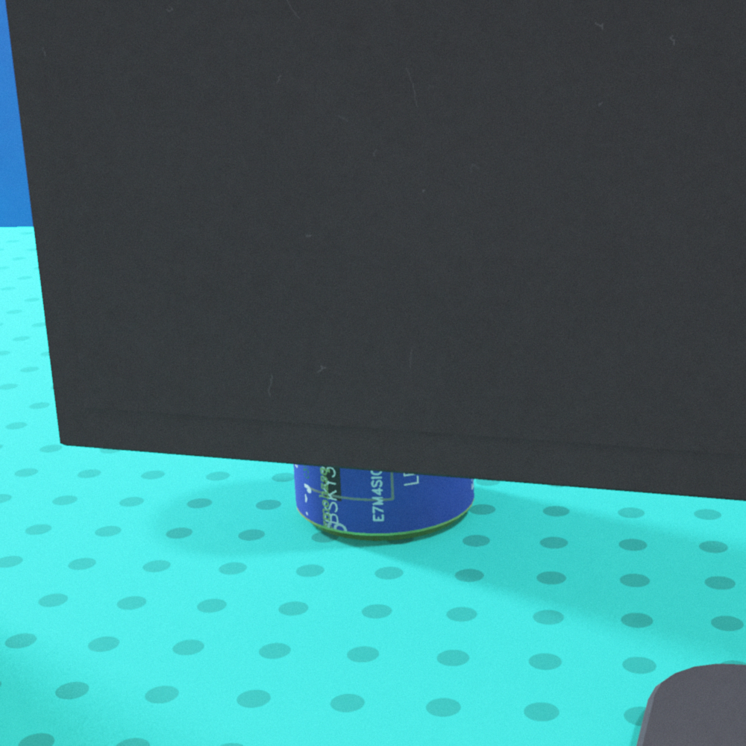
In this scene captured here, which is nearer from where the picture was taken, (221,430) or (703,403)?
(703,403)

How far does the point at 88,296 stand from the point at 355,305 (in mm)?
72

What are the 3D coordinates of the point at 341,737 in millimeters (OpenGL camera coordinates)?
(-9, -109, -411)

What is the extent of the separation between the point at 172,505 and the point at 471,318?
0.293m

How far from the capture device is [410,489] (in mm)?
531

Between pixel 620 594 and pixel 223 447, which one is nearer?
pixel 223 447

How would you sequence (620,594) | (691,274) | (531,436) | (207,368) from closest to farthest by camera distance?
(691,274) → (531,436) → (207,368) → (620,594)

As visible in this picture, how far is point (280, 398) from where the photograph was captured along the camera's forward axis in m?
0.342

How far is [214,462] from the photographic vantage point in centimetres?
62.9

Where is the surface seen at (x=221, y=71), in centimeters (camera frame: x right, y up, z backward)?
(-3.5, 7.0, -32.0)

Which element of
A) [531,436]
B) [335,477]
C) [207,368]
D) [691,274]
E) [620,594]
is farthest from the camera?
[335,477]

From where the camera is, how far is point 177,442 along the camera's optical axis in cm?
35.6

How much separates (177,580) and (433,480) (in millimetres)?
105

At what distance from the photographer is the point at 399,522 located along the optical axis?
534 mm

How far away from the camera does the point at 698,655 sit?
44.7cm

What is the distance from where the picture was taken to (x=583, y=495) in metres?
0.574

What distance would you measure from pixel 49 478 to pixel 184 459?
61 millimetres

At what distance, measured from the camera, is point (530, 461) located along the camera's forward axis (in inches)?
12.87

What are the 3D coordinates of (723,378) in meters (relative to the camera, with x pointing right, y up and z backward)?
(0.078, -0.001, -0.306)

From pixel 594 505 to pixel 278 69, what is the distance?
0.982ft

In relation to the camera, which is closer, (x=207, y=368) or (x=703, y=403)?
(x=703, y=403)

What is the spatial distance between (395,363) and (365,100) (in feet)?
0.205

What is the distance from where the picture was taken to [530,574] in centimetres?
50.7
